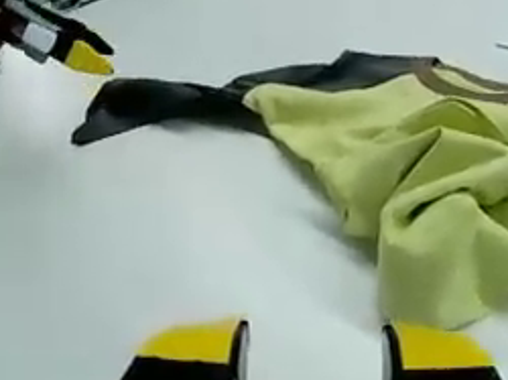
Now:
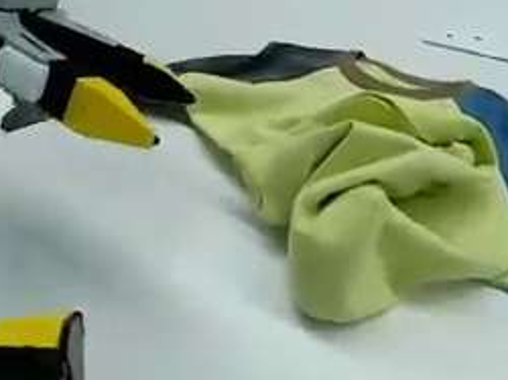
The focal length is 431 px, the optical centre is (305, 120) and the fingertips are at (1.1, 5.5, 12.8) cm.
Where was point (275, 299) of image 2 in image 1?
[363, 312]
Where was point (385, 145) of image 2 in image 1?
[473, 151]
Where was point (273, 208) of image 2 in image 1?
[360, 219]
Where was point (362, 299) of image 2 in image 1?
[452, 310]
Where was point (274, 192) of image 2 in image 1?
[360, 203]
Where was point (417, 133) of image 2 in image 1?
[504, 138]
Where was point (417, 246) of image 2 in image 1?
out of view
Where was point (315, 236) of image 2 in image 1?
[406, 247]
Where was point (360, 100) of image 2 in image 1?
[443, 106]
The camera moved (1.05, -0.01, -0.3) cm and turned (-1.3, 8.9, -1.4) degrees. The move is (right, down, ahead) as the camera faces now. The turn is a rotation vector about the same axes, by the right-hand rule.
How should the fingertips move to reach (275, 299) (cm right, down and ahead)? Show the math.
Match in image 1: (363, 312)
Lens distortion: too large to triangulate
Estimated depth ~ 20.1 cm
Right of the camera ~ -1.5 cm
Down from the camera ~ 8.9 cm
Offset = (right, down, depth) - fingertips = (-1.5, 8.9, 20.1) - (1.1, 5.5, 12.8) = (-2.6, 3.4, 7.3) cm
Between the fingers? no
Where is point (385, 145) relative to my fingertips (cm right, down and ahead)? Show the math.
Match in image 1: (473, 151)
Lens distortion: too large to triangulate
Estimated depth ~ 21.3 cm
Right of the camera = (x - centre x) * depth / focal length = (385 - 305) * 21.3 / 431 = 4.0 cm
Down from the camera = (y - centre y) * depth / focal length = (145 - 120) * 21.3 / 431 = 1.2 cm
Offset = (right, down, depth) - fingertips = (4.0, 1.2, 21.3) - (1.1, 5.5, 12.8) = (2.9, -4.3, 8.5) cm
Between the fingers? no
